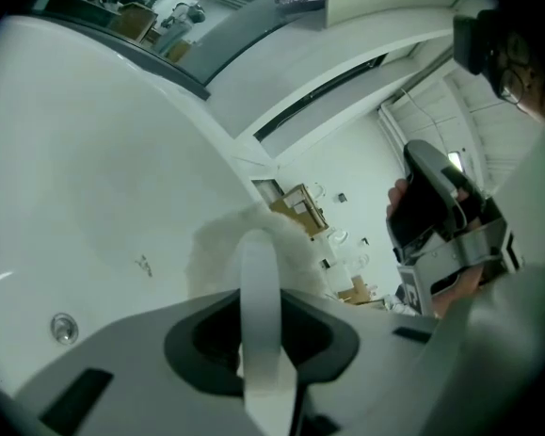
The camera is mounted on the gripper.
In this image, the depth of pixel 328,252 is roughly 246.8 centimetres.
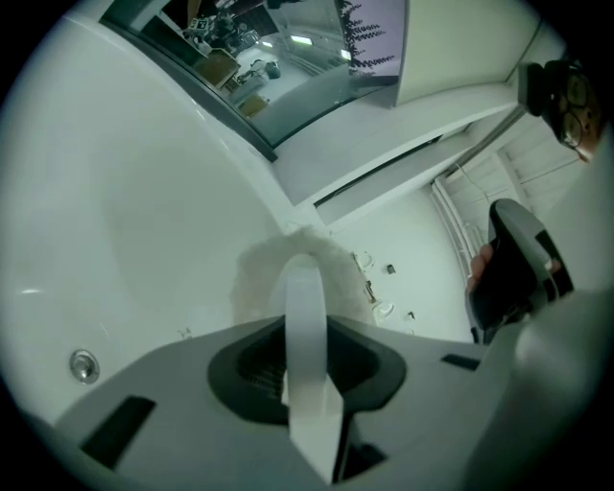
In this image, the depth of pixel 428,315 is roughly 228.5 centimetres.
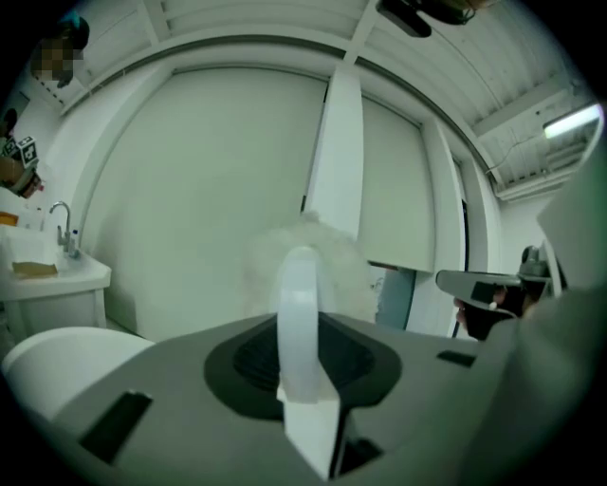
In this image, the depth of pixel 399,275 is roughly 111.4 centimetres.
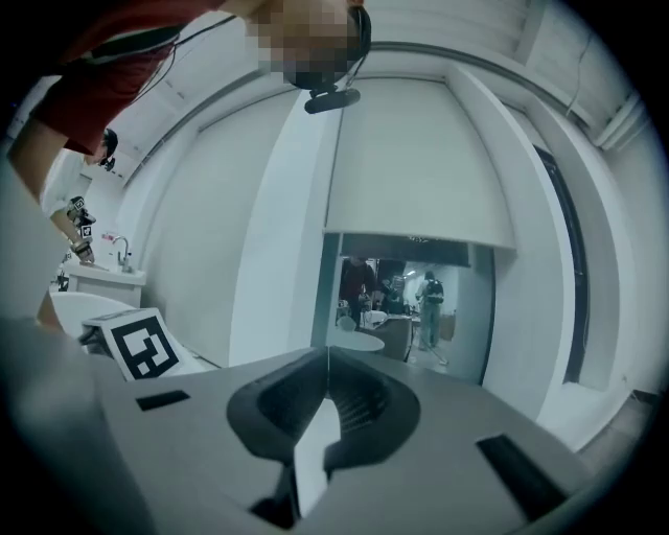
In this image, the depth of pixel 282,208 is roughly 44.5 centimetres.
